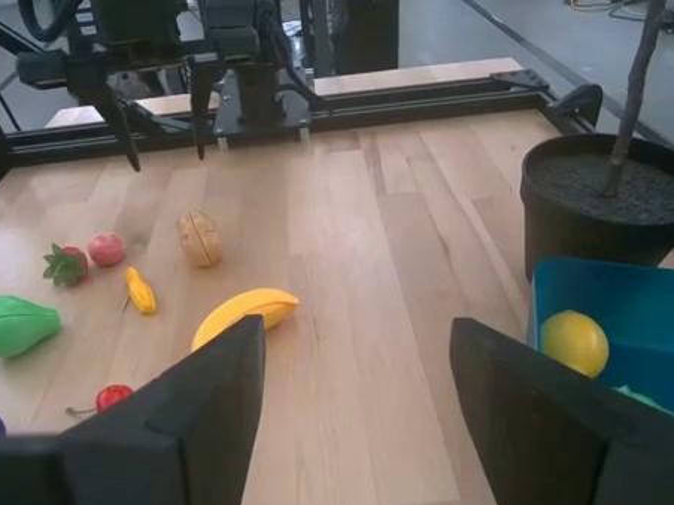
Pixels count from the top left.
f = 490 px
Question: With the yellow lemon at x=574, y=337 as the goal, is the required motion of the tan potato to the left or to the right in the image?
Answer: right

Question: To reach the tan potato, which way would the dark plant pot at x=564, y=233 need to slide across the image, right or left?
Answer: left

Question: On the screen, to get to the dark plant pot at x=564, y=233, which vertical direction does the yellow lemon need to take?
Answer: up

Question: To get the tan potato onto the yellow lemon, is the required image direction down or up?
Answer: down

